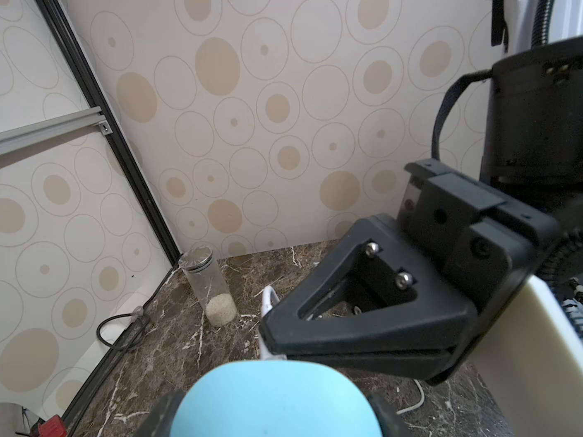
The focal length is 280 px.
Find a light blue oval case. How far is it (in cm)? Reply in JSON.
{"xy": [276, 428], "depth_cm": 6.7}
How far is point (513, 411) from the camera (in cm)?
11.3
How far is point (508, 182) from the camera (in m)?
0.155
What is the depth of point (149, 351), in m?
0.592
